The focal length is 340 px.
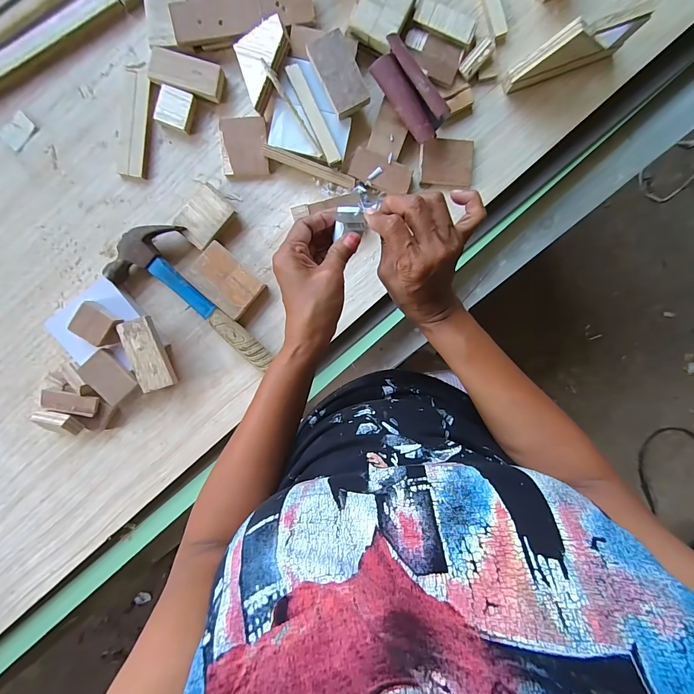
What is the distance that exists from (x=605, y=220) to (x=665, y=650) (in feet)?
4.507

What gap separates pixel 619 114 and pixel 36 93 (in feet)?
2.371

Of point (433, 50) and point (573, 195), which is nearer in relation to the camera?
point (433, 50)

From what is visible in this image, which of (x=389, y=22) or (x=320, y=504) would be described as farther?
(x=389, y=22)

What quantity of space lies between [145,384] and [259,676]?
14.48 inches

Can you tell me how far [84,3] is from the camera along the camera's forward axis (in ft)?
1.289

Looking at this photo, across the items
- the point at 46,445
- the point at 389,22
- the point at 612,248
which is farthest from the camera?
the point at 612,248

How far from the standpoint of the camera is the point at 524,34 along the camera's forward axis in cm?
41.0

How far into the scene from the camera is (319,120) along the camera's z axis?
39.8 centimetres

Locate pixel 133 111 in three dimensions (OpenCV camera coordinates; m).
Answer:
(-0.255, -0.282, 0.412)

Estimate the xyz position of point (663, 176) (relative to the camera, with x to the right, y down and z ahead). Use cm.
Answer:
(104.0, -56.1, 113.2)

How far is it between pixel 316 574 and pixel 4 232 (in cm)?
56.0

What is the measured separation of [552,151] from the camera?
0.437 metres

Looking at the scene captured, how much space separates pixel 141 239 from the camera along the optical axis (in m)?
0.408

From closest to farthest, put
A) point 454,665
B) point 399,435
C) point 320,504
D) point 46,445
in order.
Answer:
point 454,665 → point 320,504 → point 399,435 → point 46,445

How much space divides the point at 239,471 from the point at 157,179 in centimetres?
37.3

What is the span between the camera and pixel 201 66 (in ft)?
1.304

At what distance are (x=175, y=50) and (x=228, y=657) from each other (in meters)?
0.556

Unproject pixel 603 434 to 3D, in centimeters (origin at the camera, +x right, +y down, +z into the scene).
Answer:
(95.4, 32.4, 128.1)

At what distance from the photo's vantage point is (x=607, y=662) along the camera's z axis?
0.429 ft

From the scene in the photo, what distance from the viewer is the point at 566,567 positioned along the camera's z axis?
15.1 cm

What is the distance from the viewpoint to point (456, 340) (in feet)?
1.036

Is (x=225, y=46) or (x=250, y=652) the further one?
(x=225, y=46)
